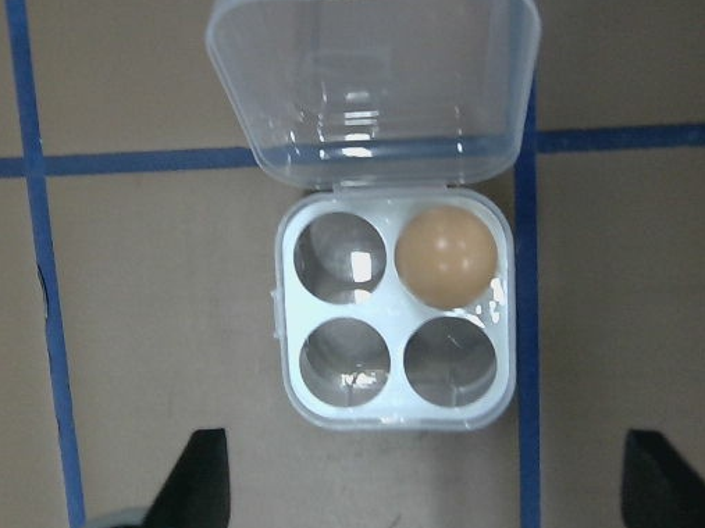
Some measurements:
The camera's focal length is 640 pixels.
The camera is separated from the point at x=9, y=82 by 32 centimetres.
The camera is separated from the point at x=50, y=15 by 31 centimetres.
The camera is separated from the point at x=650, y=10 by 28 centimetres.
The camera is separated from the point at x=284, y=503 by 34 centimetres.
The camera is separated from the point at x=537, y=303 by 31 centimetres.
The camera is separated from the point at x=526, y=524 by 33 centimetres.
